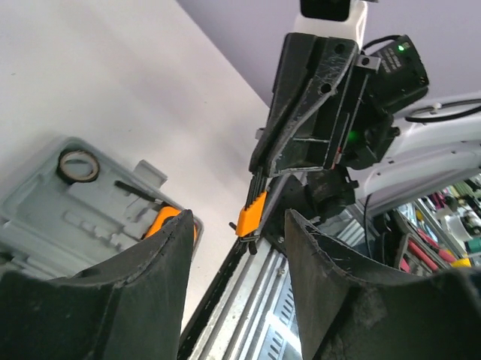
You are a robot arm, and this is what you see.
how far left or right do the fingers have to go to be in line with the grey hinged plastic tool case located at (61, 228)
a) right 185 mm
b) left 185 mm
b
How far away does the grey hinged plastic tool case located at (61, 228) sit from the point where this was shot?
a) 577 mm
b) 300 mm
b
